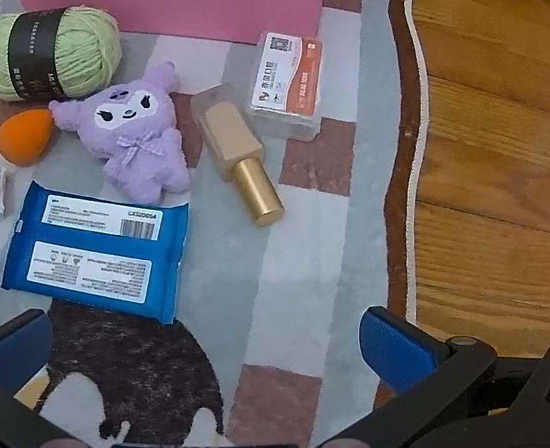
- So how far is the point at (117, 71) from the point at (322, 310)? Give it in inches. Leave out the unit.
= 10.3
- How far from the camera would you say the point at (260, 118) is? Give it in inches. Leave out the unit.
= 14.0
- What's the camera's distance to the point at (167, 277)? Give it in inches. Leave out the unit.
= 12.4
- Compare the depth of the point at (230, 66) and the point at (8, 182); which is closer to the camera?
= point at (8, 182)
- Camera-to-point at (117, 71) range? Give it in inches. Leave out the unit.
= 15.3
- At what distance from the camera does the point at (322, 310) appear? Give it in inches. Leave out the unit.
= 12.8
